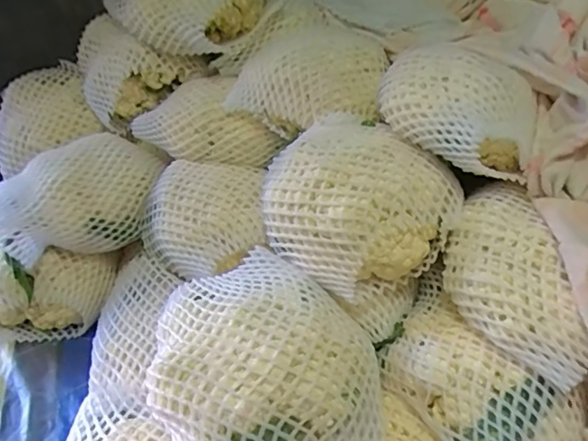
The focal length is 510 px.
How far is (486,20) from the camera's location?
72.9cm

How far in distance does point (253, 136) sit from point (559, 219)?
39.3cm

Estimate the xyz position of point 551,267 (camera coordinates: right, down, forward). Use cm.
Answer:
(23.6, 4.3, 46.8)

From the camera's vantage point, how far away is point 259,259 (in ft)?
1.867

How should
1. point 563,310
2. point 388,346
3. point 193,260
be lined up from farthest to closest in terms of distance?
point 193,260
point 388,346
point 563,310

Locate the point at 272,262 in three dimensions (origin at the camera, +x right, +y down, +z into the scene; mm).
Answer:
(-24, 47, 562)

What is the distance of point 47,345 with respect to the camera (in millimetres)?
726

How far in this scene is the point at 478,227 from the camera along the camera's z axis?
51.3 centimetres

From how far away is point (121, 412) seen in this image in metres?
0.515

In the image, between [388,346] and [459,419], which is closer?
[459,419]

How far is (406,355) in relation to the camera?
51.0cm

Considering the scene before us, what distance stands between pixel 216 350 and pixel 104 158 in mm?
393

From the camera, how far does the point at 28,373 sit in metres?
0.693

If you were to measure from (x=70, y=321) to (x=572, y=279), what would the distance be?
638 mm

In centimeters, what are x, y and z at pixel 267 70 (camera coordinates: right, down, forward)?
(-3.4, -19.8, 67.1)

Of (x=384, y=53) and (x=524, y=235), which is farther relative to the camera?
(x=384, y=53)

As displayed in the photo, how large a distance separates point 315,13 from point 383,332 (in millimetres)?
527

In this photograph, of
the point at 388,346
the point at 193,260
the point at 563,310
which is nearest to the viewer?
the point at 563,310

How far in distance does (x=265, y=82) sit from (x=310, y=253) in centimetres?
26.1

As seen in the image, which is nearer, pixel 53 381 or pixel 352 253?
pixel 352 253

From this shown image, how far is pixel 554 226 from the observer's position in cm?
47.9

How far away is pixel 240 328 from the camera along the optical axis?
465 mm

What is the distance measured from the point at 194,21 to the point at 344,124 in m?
0.293
